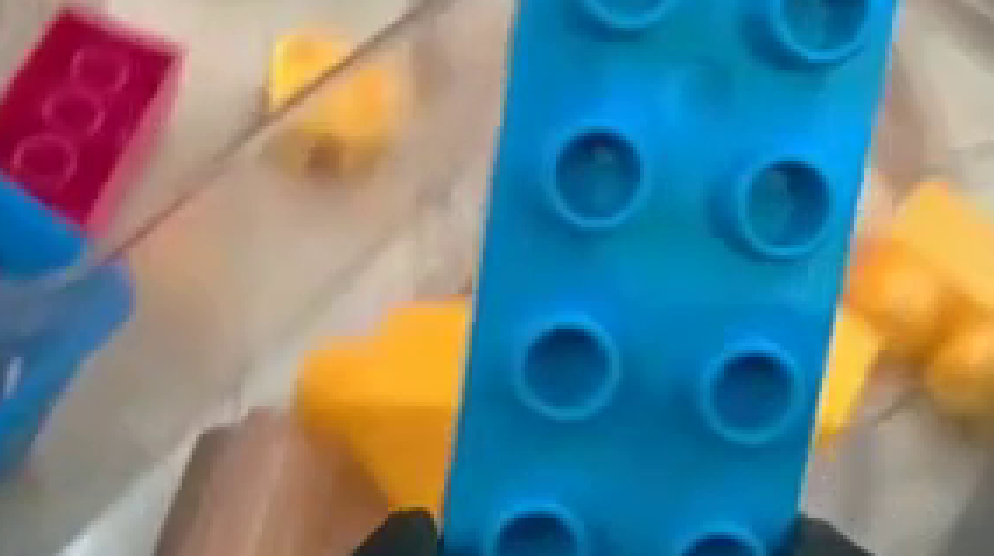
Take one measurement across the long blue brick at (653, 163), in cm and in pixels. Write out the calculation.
True size ≈ 3.1 cm
Opposite edges: (499, 142), (860, 193)
Apparent size = √((860 − 499)² + (193 − 142)²) = 365 px
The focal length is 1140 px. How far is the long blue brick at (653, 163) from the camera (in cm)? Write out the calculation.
Distance = focal length × true size / apparent size = 1140 × 3.1 / 365 = 9.7 cm
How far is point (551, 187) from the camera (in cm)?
9.4
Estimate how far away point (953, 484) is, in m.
0.34
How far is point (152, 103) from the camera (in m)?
0.28
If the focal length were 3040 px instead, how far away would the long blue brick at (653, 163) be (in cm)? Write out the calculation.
Distance = focal length × true size / apparent size = 3040 × 3.1 / 365 = 25.8 cm
